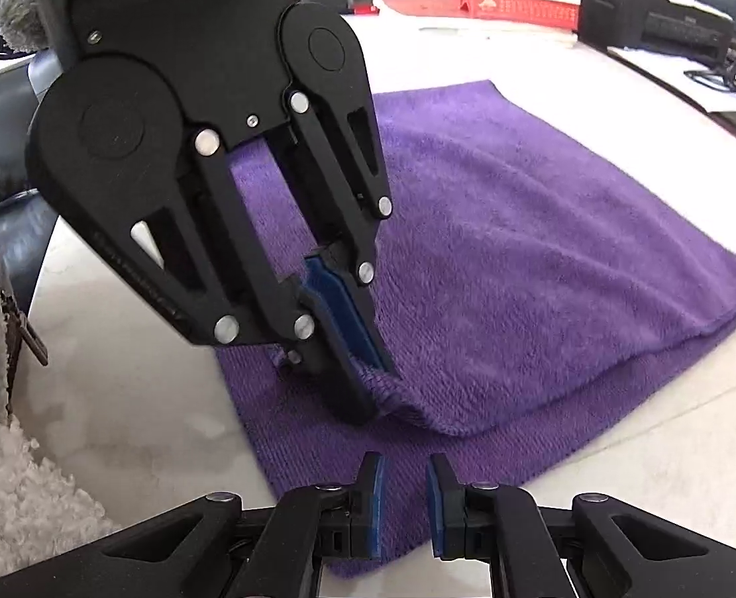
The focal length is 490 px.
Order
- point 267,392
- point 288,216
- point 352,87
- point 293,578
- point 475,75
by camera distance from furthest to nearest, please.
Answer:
point 475,75 > point 288,216 > point 267,392 > point 352,87 > point 293,578

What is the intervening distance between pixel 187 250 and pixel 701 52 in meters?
1.116

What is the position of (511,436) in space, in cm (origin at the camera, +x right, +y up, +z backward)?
(5.5, -5.3, -18.1)

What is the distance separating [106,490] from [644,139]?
490mm

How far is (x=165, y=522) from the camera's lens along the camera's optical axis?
78mm

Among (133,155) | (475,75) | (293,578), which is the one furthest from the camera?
(475,75)

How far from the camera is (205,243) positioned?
0.454 feet

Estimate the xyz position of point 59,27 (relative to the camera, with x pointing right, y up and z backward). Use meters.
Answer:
(-0.082, 0.074, -0.098)

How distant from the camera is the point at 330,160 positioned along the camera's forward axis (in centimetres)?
16.7

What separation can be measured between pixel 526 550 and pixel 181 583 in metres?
0.053

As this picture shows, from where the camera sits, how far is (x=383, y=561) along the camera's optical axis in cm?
14.6

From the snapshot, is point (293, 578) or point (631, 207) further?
point (631, 207)

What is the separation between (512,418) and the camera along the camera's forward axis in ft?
0.609

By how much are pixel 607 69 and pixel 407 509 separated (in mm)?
650

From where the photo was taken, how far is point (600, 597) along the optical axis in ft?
0.207

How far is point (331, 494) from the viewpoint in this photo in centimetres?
9.8

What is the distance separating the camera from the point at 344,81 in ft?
0.554

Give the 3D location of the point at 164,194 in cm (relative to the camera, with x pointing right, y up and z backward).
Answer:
(-5.2, 2.8, -11.8)

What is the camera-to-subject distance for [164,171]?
11.8 centimetres

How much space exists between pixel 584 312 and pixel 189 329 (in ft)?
0.585

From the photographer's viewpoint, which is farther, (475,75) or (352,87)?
(475,75)

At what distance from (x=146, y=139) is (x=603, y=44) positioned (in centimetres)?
91.8

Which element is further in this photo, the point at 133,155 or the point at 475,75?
the point at 475,75
